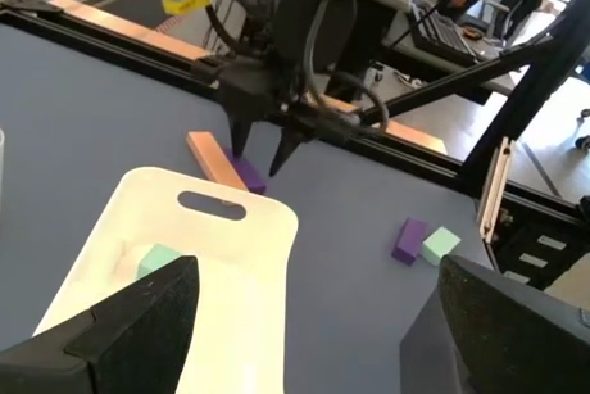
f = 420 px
Input: From the tips of the fingers, how far forward along the approach axis is the teal block at (440,243)? (Unit: centimetres)
Output: 35.5 centimeters.
Input: Give the along-axis distance from the fingertip plane to the salmon-orange bar at (218,168). (Unit: centimetres)
Output: 36.0 centimeters.
Input: how far to the purple block at (412,232) from the fingertips
(Unit: centimetres)
Output: 41.1 centimeters.
Input: In this wrist-cam shot, is the salmon-orange bar at (218,168) on the left or the right side of the fingers?
Output: Left.
Input: From the jaws, how far left or right is the teal block at (440,243)? (Unit: centimetres)
Output: Right: 17.9 centimeters.
